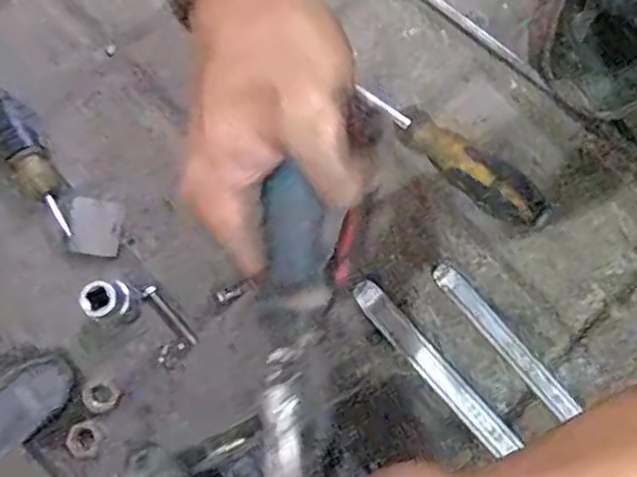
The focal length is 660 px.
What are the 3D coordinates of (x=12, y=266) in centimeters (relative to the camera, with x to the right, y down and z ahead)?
(-23.9, 2.2, 55.7)

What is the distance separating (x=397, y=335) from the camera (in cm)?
49.2

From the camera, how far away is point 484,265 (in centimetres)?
50.0

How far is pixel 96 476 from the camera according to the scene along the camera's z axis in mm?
501

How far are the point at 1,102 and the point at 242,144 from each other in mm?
400

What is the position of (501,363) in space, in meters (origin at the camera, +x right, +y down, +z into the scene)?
(0.137, 0.094, 0.481)

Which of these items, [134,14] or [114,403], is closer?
[114,403]

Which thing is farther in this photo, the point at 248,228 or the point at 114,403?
the point at 114,403

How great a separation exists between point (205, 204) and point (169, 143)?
332mm

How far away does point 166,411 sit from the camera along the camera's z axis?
0.510m

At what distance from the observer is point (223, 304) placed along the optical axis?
52.4 cm

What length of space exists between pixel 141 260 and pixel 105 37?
193mm

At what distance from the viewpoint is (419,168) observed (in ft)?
1.667

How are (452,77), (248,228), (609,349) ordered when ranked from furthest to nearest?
(452,77), (609,349), (248,228)

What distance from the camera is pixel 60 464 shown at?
0.504 meters

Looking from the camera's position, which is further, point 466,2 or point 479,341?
point 466,2

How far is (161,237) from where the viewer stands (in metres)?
0.538

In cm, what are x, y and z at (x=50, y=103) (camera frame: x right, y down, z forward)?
(-21.5, -11.0, 56.7)

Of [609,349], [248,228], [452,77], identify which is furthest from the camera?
[452,77]

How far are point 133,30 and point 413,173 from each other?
0.875 ft

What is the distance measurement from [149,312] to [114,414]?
78 mm

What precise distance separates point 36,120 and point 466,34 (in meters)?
0.354

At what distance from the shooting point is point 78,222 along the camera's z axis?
21.40 inches
